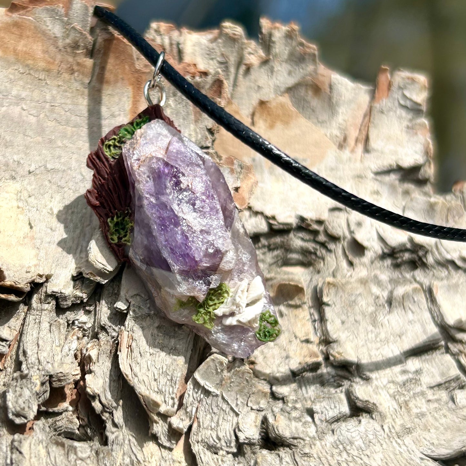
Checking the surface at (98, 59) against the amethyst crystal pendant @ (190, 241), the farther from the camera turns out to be the surface at (98, 59).
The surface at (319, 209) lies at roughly 115 millimeters from the camera.
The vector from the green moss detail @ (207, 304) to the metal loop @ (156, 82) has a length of 35 millimeters.
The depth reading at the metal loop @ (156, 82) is 101 millimeters.
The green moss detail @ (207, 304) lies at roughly 96 millimeters from the camera.
